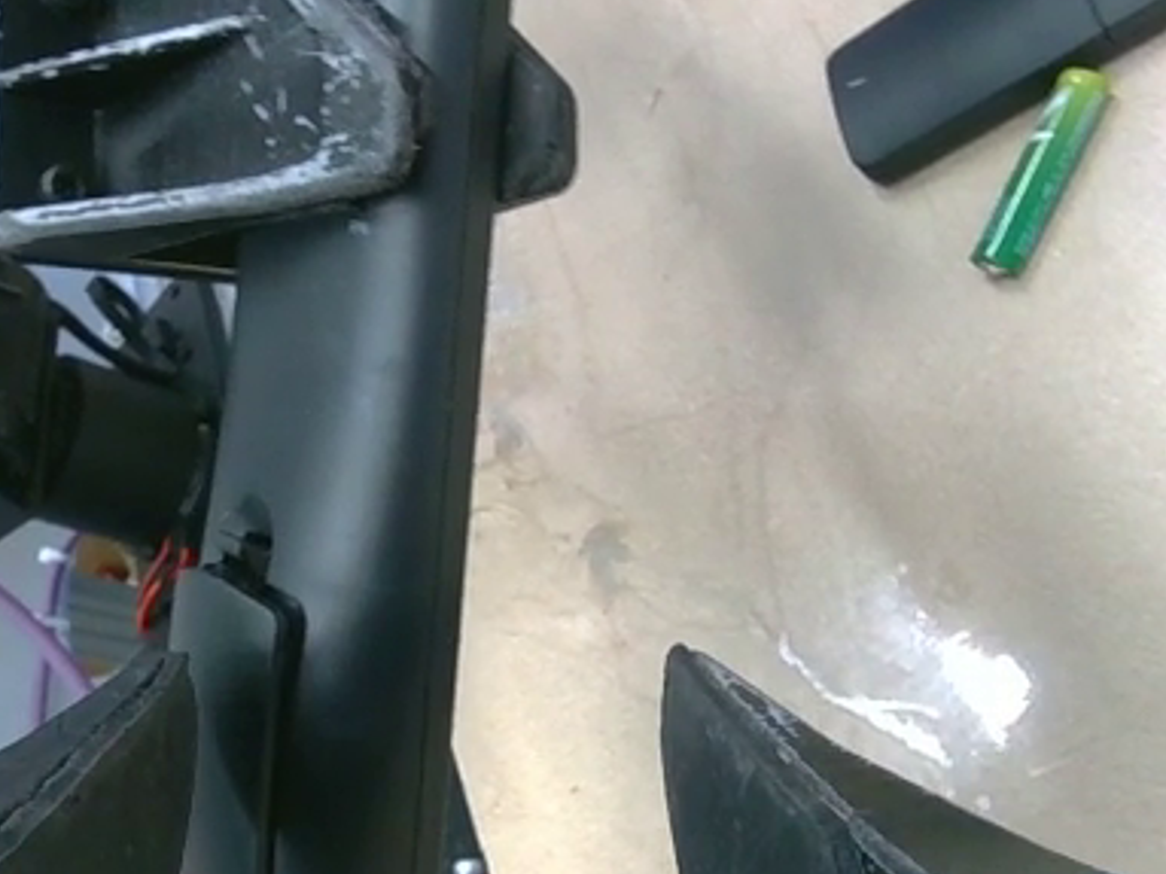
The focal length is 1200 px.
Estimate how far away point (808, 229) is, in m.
0.295
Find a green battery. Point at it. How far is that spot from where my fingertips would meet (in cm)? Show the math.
Where the fingertips would meet: at (424, 674), depth ~ 14.9 cm
Green battery: at (1076, 102), depth ~ 24.2 cm
Forward = object depth - fingertip depth = 24.2 - 14.9 = 9.3 cm
Right of the fingertips ~ 13.2 cm
Down from the fingertips ~ -10.5 cm
Total distance = sqrt(forward**2 + right**2 + down**2) = sqrt(9.3**2 + 13.2**2 + (-10.5)**2) = 19.3 cm
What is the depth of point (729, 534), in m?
0.290
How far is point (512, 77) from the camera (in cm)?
14.2
